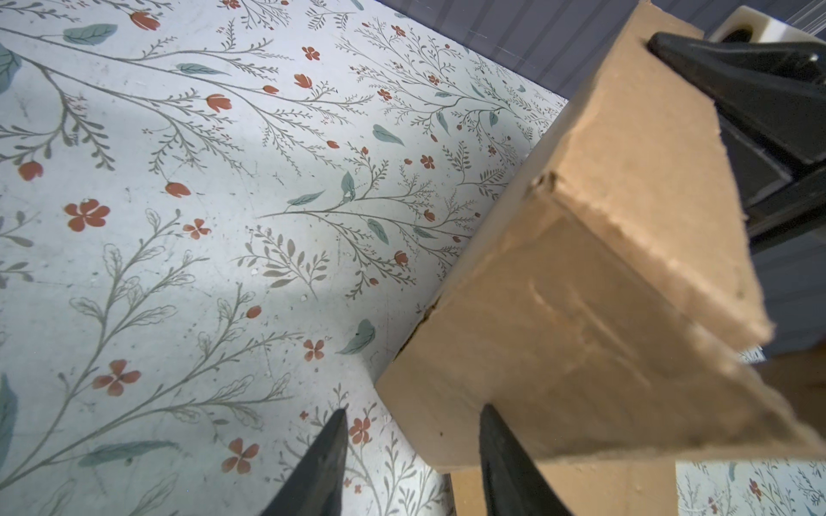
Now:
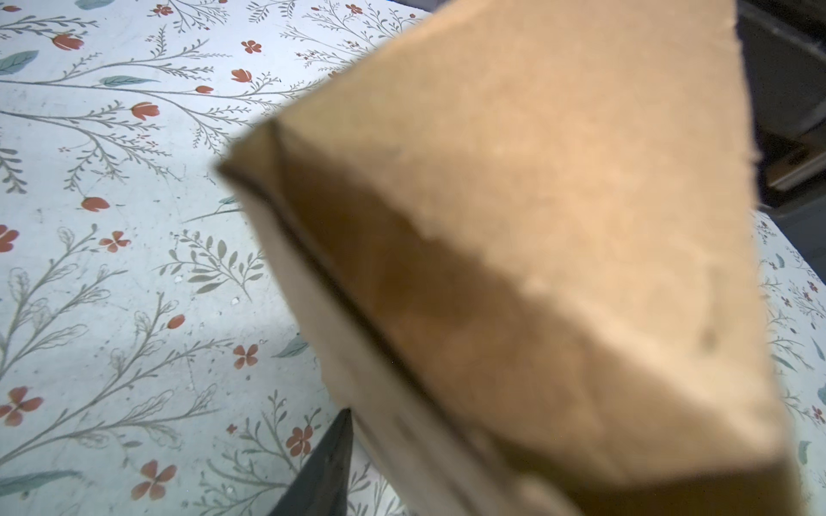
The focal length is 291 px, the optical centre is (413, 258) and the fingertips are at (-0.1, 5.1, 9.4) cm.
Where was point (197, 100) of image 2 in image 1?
[265, 100]
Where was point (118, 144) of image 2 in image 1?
[195, 132]
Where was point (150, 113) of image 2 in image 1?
[223, 106]
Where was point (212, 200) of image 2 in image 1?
[281, 199]
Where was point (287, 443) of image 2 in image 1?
[349, 432]
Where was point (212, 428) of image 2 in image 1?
[288, 413]
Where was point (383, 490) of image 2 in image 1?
[426, 478]
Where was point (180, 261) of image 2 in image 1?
[255, 255]
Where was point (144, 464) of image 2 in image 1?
[231, 440]
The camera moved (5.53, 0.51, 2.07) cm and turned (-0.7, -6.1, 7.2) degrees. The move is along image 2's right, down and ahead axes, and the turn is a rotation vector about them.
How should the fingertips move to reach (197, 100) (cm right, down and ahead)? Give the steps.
Same point in image 1: (265, 100)
Lens distortion: small
With the camera's turn undone = (265, 100) rotated by (0.7, 6.1, -7.2) degrees = (284, 120)
Shift in x = 284 - 197 = 87 px
Pixels from centre = 284 - 413 = -129 px
Depth = (focal length × move right - pixels from centre × move ahead) / shift = (291 × 5.53 - (-129) × 2.07) / 87 = (1609.23 - (-267.03)) / 87 = 1876.26 / 87 = 21.6 cm
Right of the camera ≈ -16.1 cm
Down from the camera ≈ -11.0 cm
From the fingertips = (right, down, depth) - fingertips = (-16.1, -11.0, 21.6) - (-0.1, 5.1, 9.4) = (-16.0, -16.1, 12.2) cm
Between the fingers? no
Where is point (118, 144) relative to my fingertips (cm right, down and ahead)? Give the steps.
Same point in image 1: (195, 132)
Lens distortion: small
With the camera's turn undone = (195, 132) rotated by (0.7, 6.1, -7.2) degrees = (226, 162)
Shift in x = 226 - 118 = 108 px
Pixels from centre = 226 - 413 = -187 px
Depth = (focal length × move right - pixels from centre × move ahead) / shift = (291 × 5.53 - (-187) × 2.07) / 108 = (1609.23 - (-387.09)) / 108 = 1996.32 / 108 = 18.5 cm
Right of the camera ≈ -18.9 cm
Down from the camera ≈ -6.8 cm
From the fingertips = (right, down, depth) - fingertips = (-18.9, -6.8, 18.5) - (-0.1, 5.1, 9.4) = (-18.8, -11.9, 9.1) cm
Between the fingers? no
